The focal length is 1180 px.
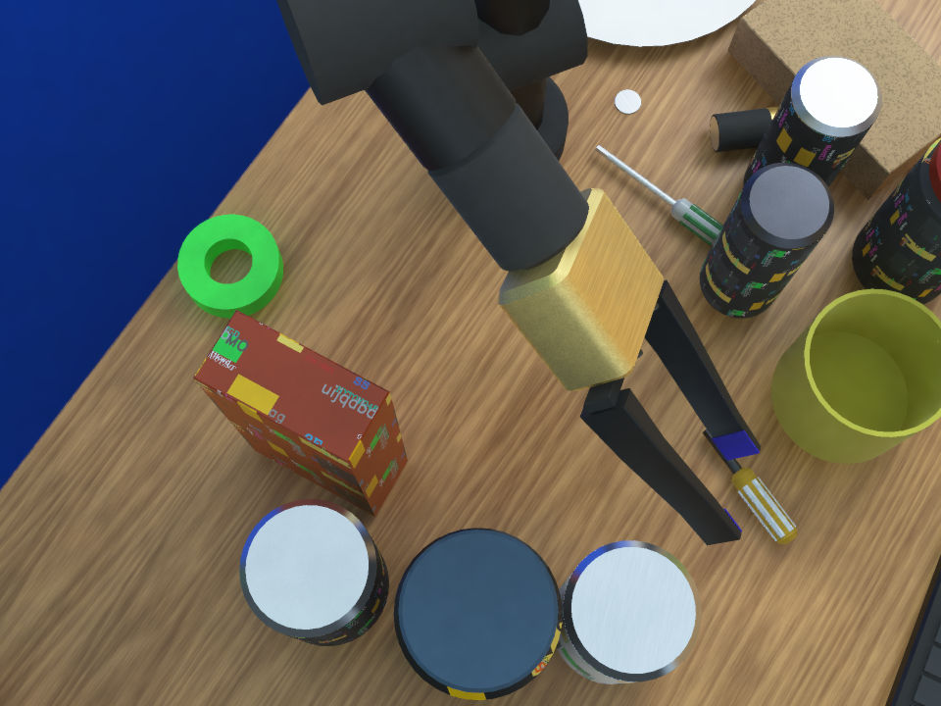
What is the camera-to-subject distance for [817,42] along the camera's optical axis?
2.619 feet

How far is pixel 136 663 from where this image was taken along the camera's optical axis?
2.380ft

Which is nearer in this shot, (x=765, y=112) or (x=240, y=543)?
(x=240, y=543)

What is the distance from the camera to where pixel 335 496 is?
2.475 feet

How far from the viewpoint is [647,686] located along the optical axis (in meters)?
0.72

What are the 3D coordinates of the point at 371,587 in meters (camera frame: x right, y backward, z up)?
(-0.053, -0.633, -0.126)

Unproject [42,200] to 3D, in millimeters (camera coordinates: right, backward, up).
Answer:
(-447, -1235, 159)

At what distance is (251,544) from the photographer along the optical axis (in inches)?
25.05

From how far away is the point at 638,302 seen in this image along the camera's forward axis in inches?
21.72

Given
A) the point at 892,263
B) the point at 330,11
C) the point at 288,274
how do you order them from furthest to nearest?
the point at 288,274 > the point at 892,263 > the point at 330,11

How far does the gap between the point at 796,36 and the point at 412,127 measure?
40.9cm

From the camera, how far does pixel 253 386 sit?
591 mm

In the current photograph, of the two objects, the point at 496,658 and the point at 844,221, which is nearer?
the point at 496,658

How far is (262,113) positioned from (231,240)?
0.85m

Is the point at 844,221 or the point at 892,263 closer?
the point at 892,263

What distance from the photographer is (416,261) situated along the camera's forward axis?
2.624ft

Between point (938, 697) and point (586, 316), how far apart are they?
36.7cm

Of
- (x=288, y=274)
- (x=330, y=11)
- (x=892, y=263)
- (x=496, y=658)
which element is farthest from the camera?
(x=288, y=274)

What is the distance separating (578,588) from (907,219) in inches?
11.60

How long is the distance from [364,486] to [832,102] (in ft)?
1.14

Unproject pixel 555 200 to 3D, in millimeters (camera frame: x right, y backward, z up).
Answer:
(37, -514, 66)

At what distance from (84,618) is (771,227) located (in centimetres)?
47.6

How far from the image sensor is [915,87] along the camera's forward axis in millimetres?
789
